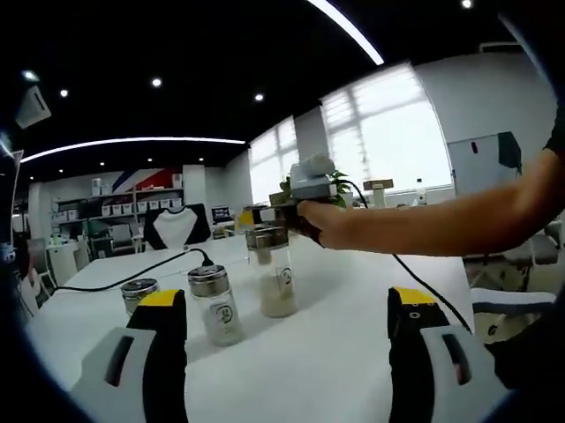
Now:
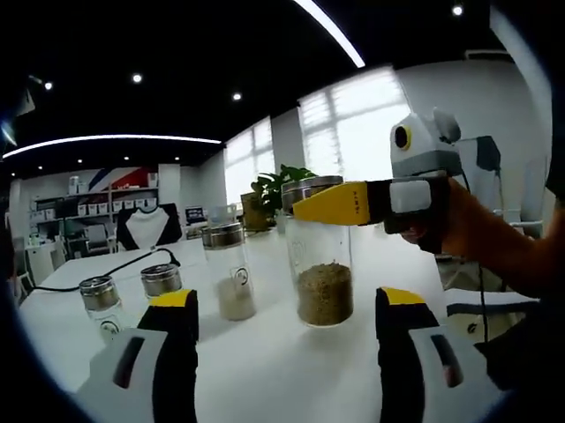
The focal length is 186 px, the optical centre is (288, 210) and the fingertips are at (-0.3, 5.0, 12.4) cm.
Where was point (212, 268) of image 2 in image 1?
[256, 268]
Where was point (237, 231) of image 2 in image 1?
[282, 233]
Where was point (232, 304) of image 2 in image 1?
[276, 302]
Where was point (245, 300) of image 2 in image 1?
[289, 299]
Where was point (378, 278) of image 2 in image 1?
[408, 279]
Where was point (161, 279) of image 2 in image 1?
[209, 281]
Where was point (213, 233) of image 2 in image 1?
[257, 235]
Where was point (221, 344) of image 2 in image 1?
[261, 340]
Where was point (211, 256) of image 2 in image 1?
[255, 256]
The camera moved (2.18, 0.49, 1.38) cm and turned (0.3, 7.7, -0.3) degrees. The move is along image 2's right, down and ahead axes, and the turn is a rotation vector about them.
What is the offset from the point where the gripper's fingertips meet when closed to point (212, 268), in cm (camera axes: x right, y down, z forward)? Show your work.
Match in image 1: (256, 268)
Lens distortion: too large to triangulate
Estimated depth: about 20.2 cm
Right of the camera: about -9.2 cm
Down from the camera: about 7.0 cm
Offset = (right, down, depth) - fingertips = (-9.2, 7.0, 20.2) - (-0.3, 5.0, 12.4) = (-8.9, 2.0, 7.8) cm
Would the fingertips close on that exact spot? no
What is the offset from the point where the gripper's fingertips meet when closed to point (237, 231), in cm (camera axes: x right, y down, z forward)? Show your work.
Match in image 1: (282, 233)
Lens distortion: small
Without the rotation = (282, 233) rotated by (-0.3, -7.7, 0.3) degrees = (257, 234)
Disparity in x = 257 - 237 = 20 px
Pixels from centre = 257 - 288 = -31 px
Depth = (focal length * move right - pixels from centre * move ahead) / disparity = (186 * 2.18 - (-31) * 1.38) / 20 = (405.48 - (-42.78)) / 20 = 448.26 / 20 = 22.4 cm
Right of the camera: about -6.3 cm
Down from the camera: about 2.6 cm
Offset = (right, down, depth) - fingertips = (-6.3, 2.6, 22.4) - (-0.3, 5.0, 12.4) = (-6.0, -2.4, 10.0) cm
Would the fingertips close on that exact spot? no
